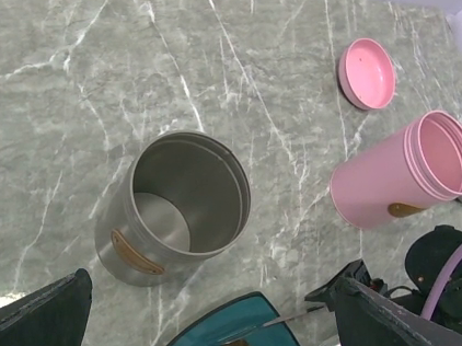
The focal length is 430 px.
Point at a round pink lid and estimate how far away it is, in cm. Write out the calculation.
Position in the image: (367, 75)
Endpoints: (366, 38), (366, 110)
Apparent span = 110 - 38 = 72 px
Physical span: about 12.1 cm
Distance = focal length * physical span / apparent span = 430 * 12.1 / 72 = 72.3 cm
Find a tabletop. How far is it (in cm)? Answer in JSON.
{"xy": [12, 112], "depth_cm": 44.6}
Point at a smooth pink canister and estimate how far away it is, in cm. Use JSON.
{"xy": [405, 170], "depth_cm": 49.8}
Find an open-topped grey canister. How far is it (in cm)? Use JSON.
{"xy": [176, 203], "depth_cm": 47.5}
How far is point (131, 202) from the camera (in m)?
0.32
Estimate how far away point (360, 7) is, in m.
0.76
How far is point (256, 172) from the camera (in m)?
0.56
